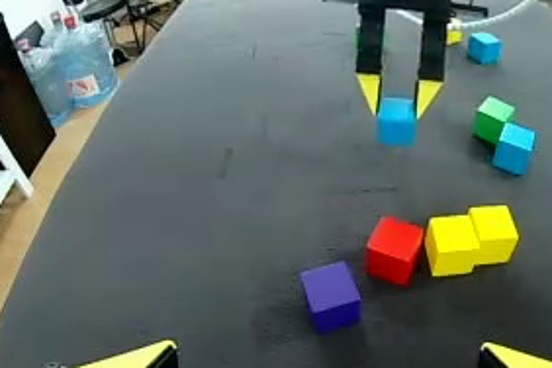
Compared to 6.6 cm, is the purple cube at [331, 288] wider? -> Nope
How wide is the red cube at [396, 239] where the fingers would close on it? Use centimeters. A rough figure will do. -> Roughly 3 cm
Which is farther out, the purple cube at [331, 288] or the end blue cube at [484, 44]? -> The end blue cube
